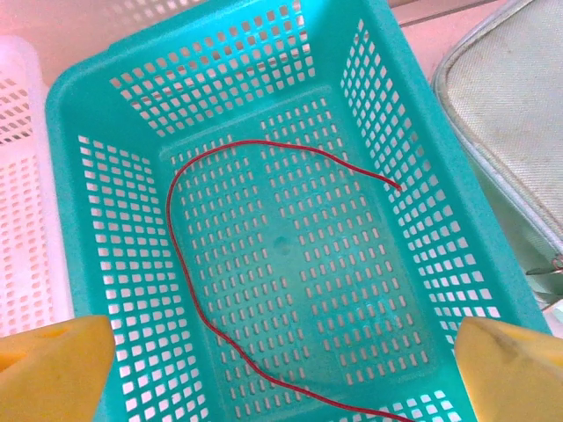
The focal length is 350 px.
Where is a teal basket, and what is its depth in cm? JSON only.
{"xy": [345, 280], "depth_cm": 29.7}
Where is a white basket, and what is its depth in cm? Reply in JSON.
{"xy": [33, 280], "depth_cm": 34.9}
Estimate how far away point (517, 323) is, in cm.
18.0
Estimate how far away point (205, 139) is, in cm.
35.0
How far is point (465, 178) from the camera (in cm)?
19.8
